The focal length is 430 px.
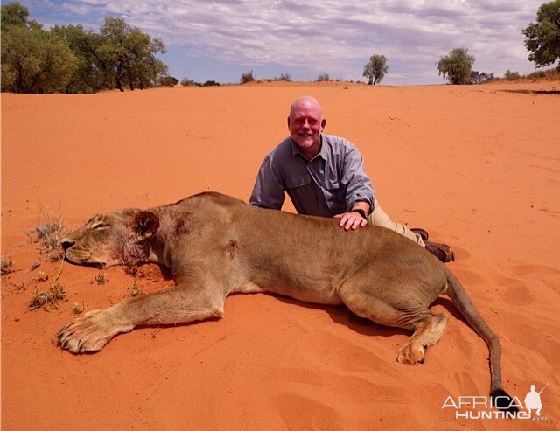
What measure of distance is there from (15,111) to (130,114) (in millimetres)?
3376

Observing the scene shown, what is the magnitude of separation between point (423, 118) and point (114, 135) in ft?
35.1

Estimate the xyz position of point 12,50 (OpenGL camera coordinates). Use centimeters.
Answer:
(-1768, 1094, -2853)

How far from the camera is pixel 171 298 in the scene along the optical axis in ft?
12.4

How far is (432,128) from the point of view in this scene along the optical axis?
1455 cm

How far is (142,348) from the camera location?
11.5 feet

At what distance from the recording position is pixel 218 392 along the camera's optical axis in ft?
10.3

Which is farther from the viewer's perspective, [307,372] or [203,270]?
[203,270]

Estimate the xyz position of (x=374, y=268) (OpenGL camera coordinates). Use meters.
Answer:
(0.89, -0.50, -4.08)

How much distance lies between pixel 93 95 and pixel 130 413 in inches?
687

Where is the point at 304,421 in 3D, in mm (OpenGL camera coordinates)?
(170, -1405, -2934)

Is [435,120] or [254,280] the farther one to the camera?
[435,120]

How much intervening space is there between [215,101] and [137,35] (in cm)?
2604

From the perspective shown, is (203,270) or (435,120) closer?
(203,270)

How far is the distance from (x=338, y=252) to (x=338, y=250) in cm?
2

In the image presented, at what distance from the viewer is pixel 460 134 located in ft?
45.8

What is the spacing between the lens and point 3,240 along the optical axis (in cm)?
533

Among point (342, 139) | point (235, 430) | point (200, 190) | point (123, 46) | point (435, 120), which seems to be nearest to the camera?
point (235, 430)

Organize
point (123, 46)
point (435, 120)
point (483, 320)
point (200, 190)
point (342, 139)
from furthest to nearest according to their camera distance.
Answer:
1. point (123, 46)
2. point (435, 120)
3. point (200, 190)
4. point (342, 139)
5. point (483, 320)

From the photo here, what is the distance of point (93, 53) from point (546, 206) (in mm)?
40809

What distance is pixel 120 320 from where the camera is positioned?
11.8 ft

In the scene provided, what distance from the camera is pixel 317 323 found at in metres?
4.02

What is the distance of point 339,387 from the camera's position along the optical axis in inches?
127
